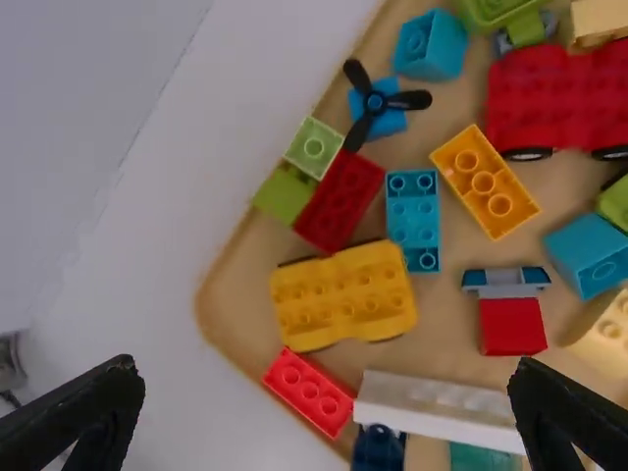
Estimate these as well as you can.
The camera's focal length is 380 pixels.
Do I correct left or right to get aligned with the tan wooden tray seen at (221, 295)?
left
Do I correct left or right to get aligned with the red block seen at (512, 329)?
right
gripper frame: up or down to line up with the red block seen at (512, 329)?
down
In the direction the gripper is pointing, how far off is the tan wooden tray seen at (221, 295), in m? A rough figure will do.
around 0.17 m
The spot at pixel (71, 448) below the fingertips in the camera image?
yes
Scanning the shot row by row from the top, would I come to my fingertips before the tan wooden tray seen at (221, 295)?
no
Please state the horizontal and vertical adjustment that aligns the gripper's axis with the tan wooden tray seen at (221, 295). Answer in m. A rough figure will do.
left by 0.08 m, then down by 0.10 m
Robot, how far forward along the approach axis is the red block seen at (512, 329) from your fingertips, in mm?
around 102 mm
